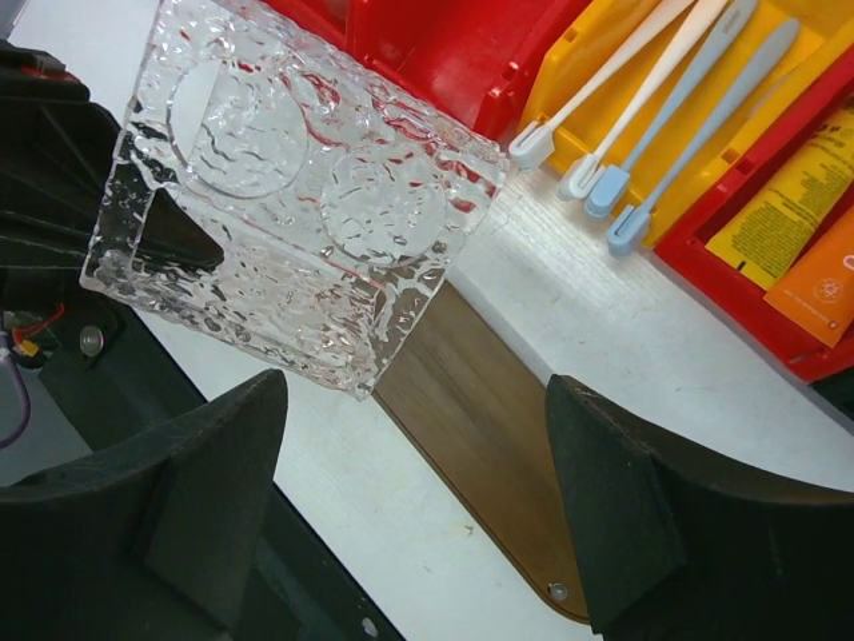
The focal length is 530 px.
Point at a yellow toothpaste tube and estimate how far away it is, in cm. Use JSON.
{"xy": [761, 243], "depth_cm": 30.3}
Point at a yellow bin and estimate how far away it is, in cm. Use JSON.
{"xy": [606, 23], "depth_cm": 30.8}
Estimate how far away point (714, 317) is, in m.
0.35
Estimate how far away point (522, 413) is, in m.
0.37
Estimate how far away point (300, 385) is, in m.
0.45
